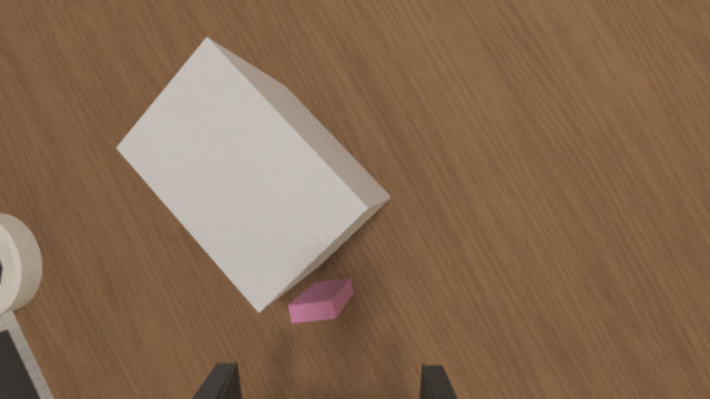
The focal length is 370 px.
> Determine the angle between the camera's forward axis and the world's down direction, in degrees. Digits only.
12
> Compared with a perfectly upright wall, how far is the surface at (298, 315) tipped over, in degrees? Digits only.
89
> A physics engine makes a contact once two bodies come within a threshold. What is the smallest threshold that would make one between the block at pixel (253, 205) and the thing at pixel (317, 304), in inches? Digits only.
0.5
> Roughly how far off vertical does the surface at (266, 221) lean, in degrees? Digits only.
90
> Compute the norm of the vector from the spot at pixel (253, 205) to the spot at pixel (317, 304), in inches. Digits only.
3.1
